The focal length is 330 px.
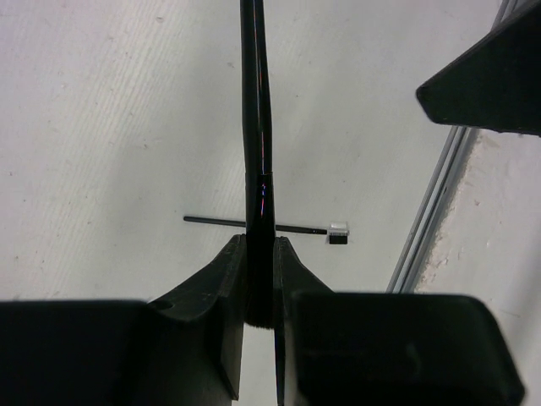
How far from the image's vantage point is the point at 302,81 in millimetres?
311

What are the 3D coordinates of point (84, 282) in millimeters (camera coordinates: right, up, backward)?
(-156, -63, -272)

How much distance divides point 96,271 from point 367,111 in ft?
0.975

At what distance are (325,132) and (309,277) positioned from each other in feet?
0.837

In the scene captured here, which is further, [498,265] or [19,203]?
[498,265]

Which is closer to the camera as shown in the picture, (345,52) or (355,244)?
(345,52)

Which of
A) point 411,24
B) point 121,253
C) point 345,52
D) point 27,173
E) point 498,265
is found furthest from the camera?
point 498,265

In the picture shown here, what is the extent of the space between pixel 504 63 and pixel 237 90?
225 millimetres

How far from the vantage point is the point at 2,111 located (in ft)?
0.762

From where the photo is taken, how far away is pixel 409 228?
1.281ft

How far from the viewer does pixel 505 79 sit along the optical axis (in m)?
0.100

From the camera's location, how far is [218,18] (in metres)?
0.274

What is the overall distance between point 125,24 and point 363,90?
224 millimetres

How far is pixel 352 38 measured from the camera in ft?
1.056

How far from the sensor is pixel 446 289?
42.6 cm

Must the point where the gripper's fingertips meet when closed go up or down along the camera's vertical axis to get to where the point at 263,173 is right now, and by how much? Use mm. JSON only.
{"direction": "up", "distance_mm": 30}

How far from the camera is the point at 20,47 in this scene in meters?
0.230

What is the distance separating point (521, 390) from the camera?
0.029 m

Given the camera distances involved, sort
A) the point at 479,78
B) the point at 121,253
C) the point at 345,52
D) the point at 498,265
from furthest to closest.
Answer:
1. the point at 498,265
2. the point at 345,52
3. the point at 121,253
4. the point at 479,78

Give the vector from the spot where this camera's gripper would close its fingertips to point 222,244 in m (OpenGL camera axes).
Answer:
(-0.041, -0.019, -0.161)

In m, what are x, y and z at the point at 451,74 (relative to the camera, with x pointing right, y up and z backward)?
(0.055, 0.041, -0.101)

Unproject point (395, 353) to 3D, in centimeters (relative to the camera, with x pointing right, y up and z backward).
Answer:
(1.1, -1.4, -3.1)

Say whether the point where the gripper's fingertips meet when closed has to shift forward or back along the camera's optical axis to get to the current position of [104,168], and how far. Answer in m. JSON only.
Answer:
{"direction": "forward", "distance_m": 0.113}

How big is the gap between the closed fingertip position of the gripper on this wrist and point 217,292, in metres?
0.066

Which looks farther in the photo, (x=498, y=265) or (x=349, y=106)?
(x=498, y=265)

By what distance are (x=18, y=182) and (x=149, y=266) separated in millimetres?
117
